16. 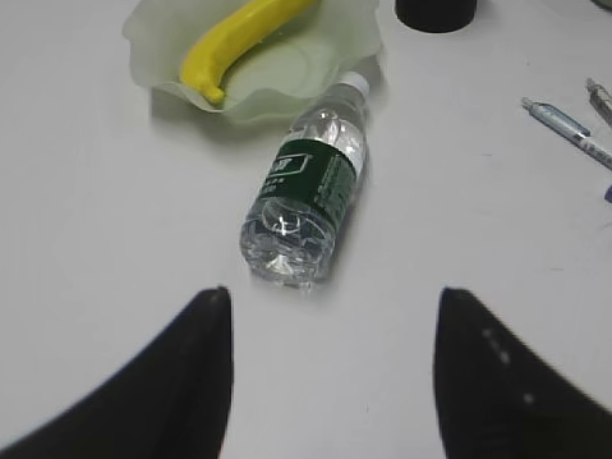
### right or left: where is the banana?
Left.

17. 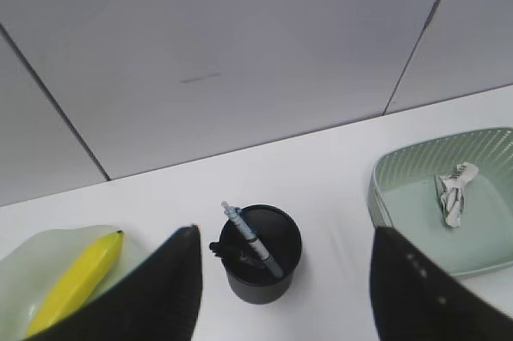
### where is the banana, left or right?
Left.

